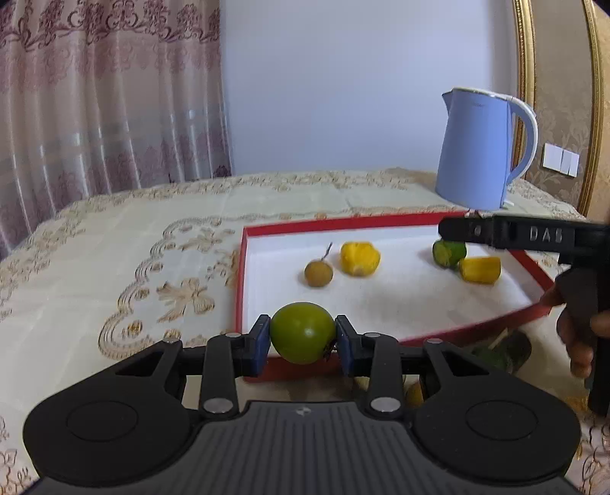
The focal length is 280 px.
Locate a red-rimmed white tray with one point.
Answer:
(244, 274)

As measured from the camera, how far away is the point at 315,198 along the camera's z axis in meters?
0.50

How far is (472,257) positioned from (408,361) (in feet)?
0.82

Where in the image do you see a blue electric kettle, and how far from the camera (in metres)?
[477,149], 0.429 metres

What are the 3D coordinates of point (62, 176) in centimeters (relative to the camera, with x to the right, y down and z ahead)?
(-73.4, -23.5, 61.7)

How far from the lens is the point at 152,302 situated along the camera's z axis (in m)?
0.26

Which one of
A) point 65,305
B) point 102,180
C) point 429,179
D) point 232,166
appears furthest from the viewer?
point 232,166

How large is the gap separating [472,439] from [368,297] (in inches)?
8.73

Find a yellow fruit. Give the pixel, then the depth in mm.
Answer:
(359, 258), 286 mm

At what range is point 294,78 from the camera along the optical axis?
1.06m

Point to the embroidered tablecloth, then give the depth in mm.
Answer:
[134,236], 389 mm

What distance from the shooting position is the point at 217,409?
0.194 ft

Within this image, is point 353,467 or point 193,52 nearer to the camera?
point 353,467

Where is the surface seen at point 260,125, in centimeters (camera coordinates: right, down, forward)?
(-19.6, -58.5, 120.7)

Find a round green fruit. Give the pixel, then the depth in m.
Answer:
(301, 331), 0.126 m

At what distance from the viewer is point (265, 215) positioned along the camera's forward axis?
437mm

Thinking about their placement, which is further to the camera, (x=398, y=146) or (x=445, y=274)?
(x=398, y=146)

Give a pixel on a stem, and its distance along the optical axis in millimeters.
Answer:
[328,251], 331 millimeters

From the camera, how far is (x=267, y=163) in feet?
4.25

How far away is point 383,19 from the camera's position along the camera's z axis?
81.2 centimetres

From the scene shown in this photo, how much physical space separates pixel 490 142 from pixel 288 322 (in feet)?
1.67

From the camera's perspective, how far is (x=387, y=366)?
0.08 m

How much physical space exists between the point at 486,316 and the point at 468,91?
410 millimetres
